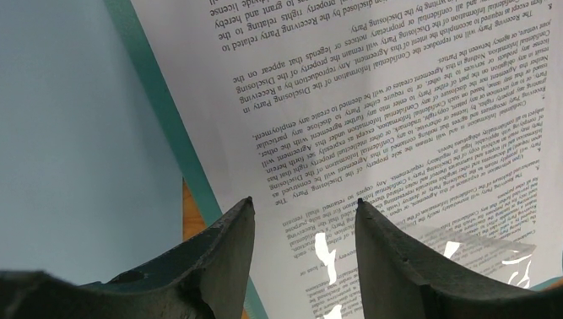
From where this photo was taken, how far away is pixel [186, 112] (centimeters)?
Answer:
14.6 cm
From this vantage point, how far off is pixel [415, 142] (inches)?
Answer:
7.1 in
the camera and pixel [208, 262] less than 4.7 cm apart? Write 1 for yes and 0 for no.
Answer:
0
